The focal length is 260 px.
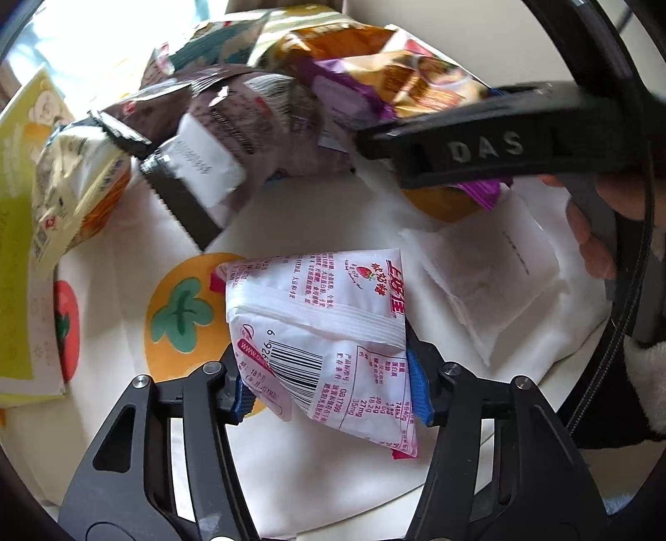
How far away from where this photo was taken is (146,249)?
135mm
